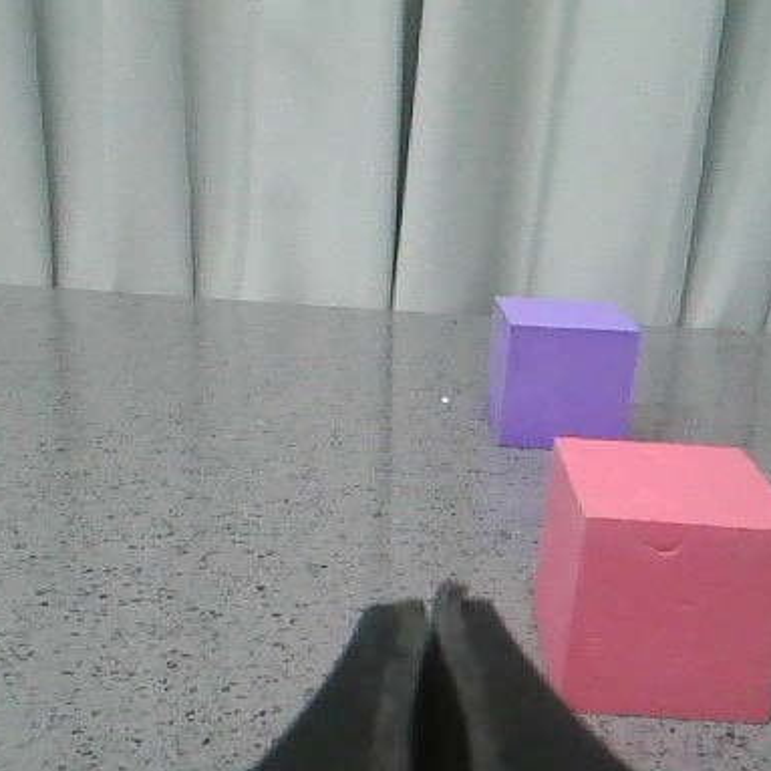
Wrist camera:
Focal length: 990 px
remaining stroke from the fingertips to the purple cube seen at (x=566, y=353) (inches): 14
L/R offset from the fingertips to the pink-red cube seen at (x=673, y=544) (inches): right: 3
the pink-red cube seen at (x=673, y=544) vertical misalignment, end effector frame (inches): down: 2
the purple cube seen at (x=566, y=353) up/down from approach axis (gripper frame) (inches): down: 2
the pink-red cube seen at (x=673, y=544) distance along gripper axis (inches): 5
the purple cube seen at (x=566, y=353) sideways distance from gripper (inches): right: 3
